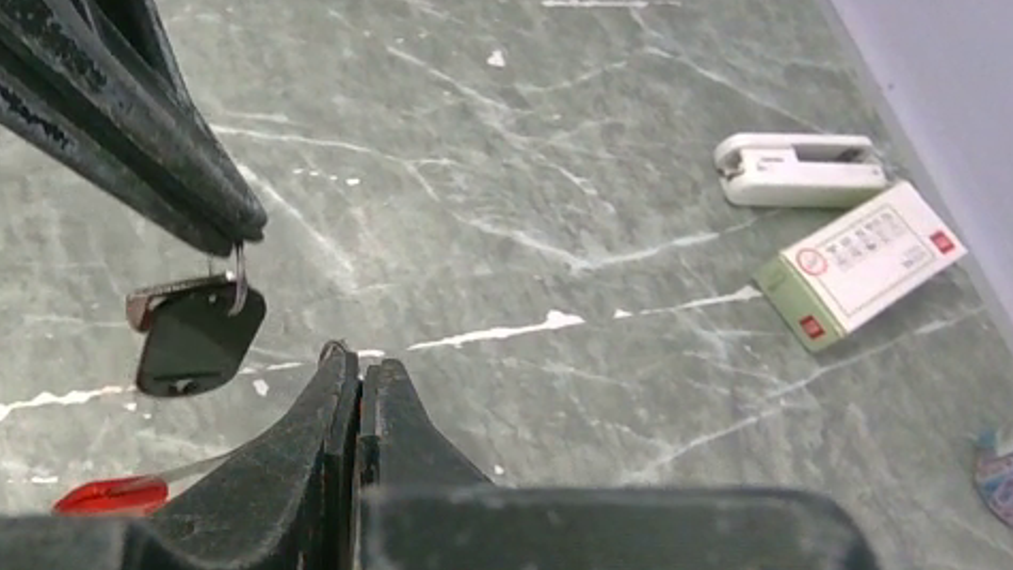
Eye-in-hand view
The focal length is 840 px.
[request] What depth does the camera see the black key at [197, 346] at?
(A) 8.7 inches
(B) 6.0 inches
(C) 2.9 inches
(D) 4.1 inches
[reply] (B)
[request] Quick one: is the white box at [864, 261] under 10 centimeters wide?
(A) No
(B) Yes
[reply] (B)
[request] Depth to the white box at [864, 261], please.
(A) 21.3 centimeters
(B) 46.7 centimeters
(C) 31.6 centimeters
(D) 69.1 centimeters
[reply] (B)
